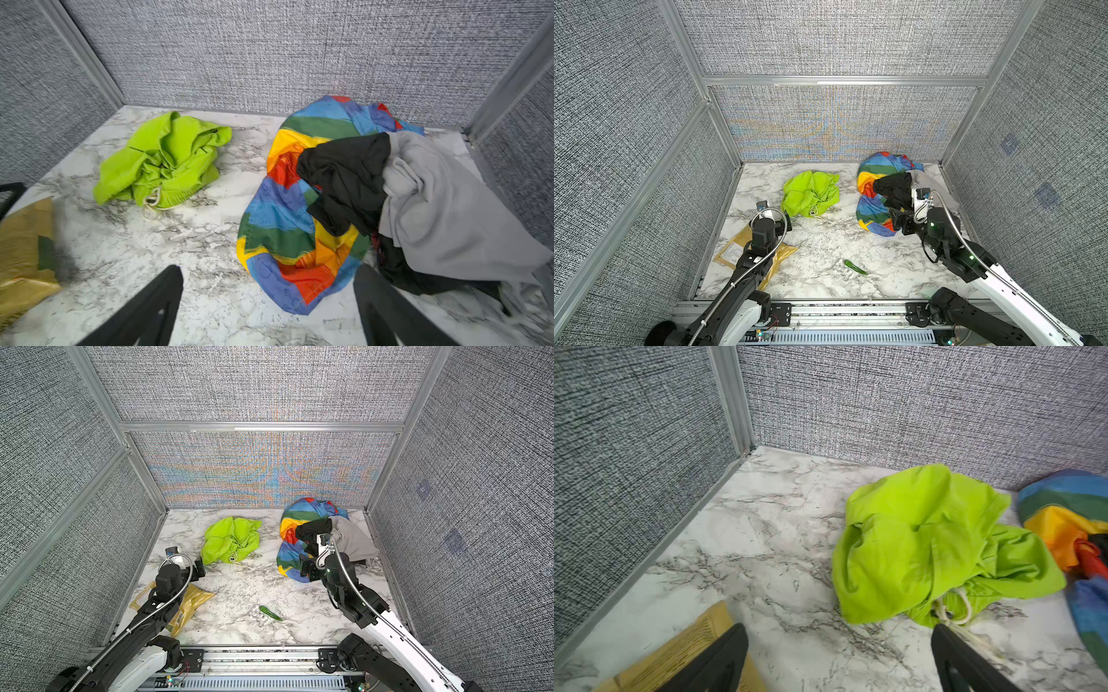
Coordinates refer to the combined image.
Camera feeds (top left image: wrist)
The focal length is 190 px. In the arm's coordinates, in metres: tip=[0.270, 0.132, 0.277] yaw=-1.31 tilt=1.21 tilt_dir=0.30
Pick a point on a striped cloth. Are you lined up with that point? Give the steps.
Striped cloth: pixel (284, 215)
Going straight down, the gripper lands at: (285, 328)
Error right in the image: about 0.010 m
Error up in the image: about 0.160 m
Image right, in the arm's axes = (cos(yaw), sin(yaw)) = (cos(-1.31), sin(-1.31)) = (0.258, -0.966)
Image up, in the arm's axes = (-sin(yaw), cos(yaw)) = (0.966, 0.258)
Move = error right * image right + error up * image up = 0.010 * (0.258, -0.966) + 0.160 * (0.966, 0.258) = (0.157, 0.032) m
Goal = tip + move = (0.270, 0.132) + (0.157, 0.032) = (0.427, 0.164) m
Distance to move = sqrt(0.157^2 + 0.032^2) = 0.160 m
Lined up (within 0.02 m)? 0.160 >= 0.02, so no
